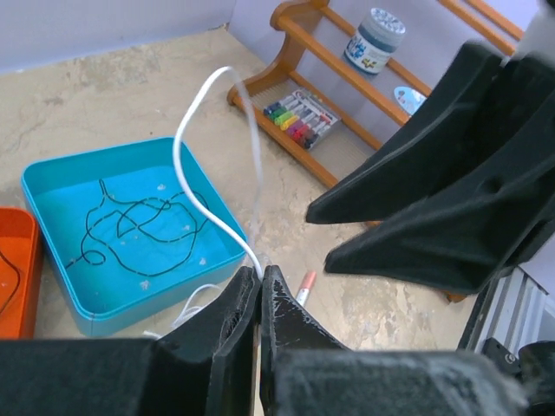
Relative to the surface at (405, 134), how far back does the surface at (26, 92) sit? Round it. About 31 cm.
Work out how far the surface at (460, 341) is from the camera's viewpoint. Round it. About 54 cm.
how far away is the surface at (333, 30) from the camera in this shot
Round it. About 64 cm.
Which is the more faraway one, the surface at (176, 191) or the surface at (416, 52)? The surface at (416, 52).
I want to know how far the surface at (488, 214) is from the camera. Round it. About 17 cm.
